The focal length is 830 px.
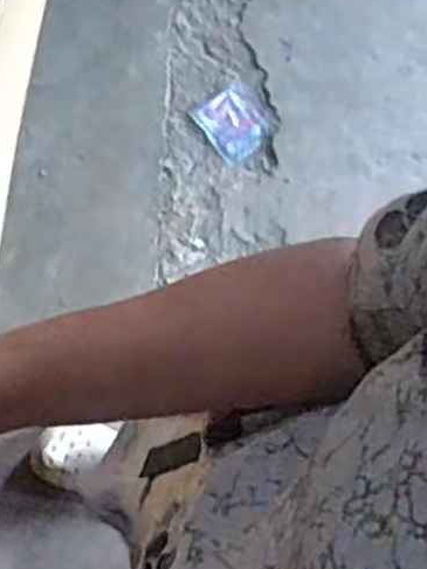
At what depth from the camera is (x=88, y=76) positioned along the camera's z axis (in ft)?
5.133

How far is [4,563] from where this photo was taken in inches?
52.48

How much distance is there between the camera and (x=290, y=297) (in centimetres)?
44.0

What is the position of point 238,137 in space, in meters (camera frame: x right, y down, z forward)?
(0.048, -0.291, 1.622)

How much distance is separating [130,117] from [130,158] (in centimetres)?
8.3

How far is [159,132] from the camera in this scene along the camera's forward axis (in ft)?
5.242

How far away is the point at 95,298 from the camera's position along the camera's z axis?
1511mm

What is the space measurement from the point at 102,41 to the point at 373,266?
1278mm

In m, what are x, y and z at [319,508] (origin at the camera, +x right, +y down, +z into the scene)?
(0.040, 0.086, 0.349)

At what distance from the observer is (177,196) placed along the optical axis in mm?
1575

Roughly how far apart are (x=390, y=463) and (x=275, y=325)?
0.385ft

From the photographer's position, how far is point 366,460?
338 millimetres

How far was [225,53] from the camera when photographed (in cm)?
164.4

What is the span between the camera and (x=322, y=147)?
1631 mm

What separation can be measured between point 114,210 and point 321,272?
1104mm

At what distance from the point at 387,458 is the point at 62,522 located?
1129 millimetres

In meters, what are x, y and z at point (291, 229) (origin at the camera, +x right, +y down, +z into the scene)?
(0.144, -0.108, 1.595)
